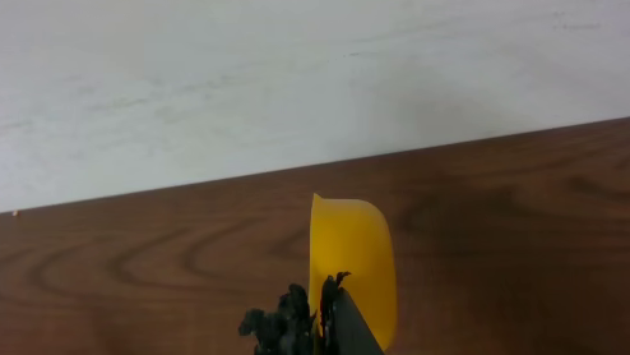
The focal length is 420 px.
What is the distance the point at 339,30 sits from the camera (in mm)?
363

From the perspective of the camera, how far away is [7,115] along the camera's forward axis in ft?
1.40

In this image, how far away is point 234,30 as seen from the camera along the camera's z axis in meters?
0.36

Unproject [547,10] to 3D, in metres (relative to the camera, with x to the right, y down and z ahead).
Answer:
(0.199, -0.142, 0.357)

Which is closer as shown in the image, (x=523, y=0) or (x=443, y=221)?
(x=523, y=0)

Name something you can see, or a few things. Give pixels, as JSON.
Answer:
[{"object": "yellow scoop", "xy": [357, 263]}]

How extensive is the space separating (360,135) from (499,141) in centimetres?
15.4

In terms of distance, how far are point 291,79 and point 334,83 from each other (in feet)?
0.14

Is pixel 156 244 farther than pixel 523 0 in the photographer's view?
Yes

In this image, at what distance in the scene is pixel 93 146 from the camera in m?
0.46

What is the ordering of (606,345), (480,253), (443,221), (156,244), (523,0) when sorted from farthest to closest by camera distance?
(156,244)
(443,221)
(480,253)
(523,0)
(606,345)

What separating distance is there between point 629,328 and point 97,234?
0.55m

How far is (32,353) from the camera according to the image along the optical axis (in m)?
0.42

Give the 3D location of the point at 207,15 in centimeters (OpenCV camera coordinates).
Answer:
(-9.2, -13.8, 34.9)

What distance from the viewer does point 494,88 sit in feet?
1.36

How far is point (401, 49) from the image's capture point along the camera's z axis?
1.246 feet

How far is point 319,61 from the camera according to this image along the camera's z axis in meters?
0.39

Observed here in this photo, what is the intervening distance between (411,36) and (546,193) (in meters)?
0.20
